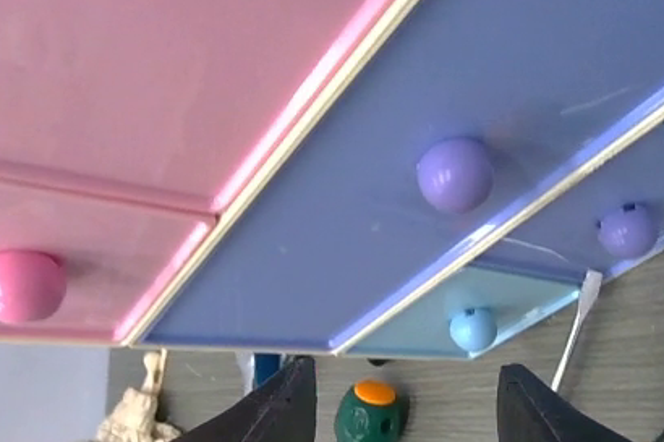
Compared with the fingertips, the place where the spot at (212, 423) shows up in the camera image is lower.
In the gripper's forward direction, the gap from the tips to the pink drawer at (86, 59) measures 0.8 inches.
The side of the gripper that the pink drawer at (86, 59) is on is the left.
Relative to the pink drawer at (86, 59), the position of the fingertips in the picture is lower.
